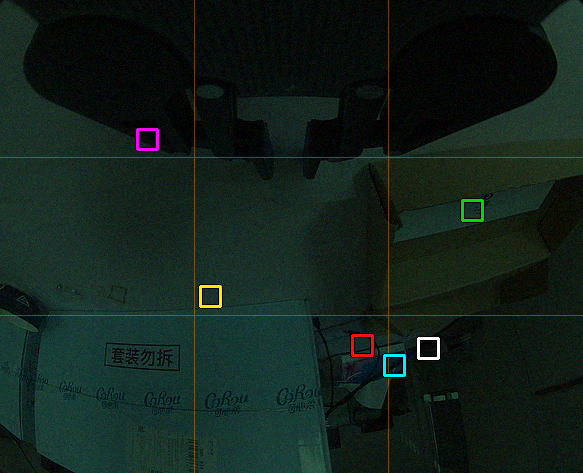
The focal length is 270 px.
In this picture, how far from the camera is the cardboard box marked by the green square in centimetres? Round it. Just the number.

21

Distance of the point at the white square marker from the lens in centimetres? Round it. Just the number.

191

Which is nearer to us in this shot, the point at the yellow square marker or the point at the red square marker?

point at the yellow square marker

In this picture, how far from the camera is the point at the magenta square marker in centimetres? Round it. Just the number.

8

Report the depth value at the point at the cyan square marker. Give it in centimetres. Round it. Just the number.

49

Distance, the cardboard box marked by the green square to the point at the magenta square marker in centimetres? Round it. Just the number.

25

